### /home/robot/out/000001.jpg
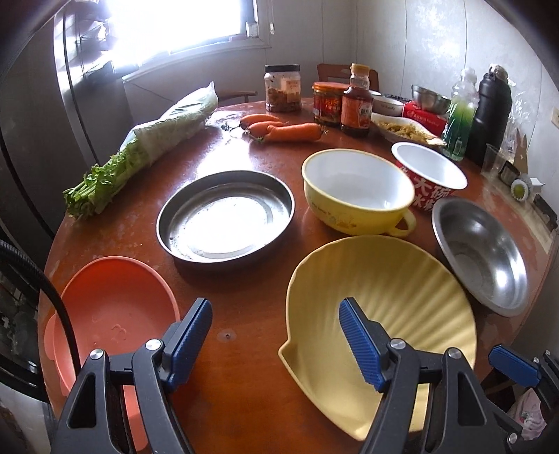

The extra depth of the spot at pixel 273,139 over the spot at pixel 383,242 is 18.1 cm.
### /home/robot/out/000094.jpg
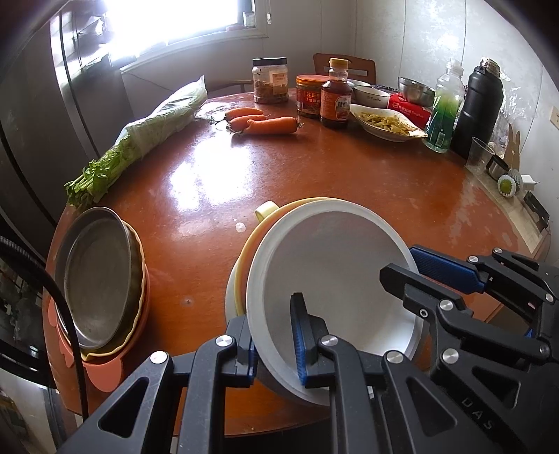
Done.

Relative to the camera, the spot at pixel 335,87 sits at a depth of 31.4 cm.
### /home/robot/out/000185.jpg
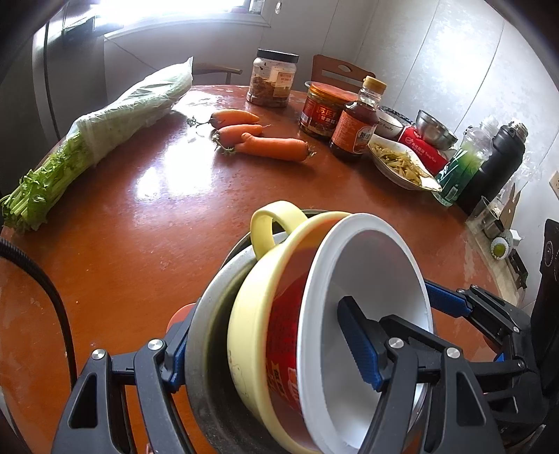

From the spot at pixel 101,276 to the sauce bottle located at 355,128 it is 36.9 cm.
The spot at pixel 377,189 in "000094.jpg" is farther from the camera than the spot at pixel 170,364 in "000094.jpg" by 19.9 cm.
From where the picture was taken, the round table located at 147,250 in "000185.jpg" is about 16.9 cm away.
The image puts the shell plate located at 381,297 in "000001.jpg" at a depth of 14.7 cm.
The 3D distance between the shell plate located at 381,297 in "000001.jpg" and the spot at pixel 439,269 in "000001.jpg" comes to 5.5 cm.
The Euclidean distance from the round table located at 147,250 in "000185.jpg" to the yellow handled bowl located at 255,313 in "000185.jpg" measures 15.4 cm.
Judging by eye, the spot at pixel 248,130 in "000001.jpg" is 33.2 cm from the camera.
